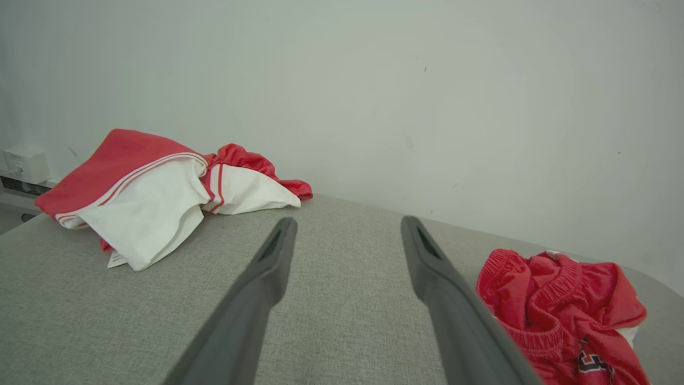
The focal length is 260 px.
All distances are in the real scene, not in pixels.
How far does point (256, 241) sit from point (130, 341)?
130 millimetres

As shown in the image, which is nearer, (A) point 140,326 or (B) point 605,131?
(A) point 140,326

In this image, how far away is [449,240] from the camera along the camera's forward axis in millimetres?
389

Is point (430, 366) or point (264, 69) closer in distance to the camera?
point (430, 366)

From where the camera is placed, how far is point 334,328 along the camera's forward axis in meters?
0.209

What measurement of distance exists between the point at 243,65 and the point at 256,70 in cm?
3.0

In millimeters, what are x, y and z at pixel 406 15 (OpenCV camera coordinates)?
(138, -347, 538)

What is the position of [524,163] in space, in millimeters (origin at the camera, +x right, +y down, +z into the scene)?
(466, -53, 657)

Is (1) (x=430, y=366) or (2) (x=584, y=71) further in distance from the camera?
(2) (x=584, y=71)

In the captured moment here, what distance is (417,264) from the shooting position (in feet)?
0.267

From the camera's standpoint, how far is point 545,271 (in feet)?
0.773

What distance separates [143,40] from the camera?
56.5 cm

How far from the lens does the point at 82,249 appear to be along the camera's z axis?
22.8 centimetres

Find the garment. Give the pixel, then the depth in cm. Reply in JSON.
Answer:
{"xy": [561, 316], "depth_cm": 20.3}

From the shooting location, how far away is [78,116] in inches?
25.19

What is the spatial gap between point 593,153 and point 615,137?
2.40 inches

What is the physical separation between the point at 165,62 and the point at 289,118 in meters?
0.298

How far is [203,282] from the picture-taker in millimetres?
222
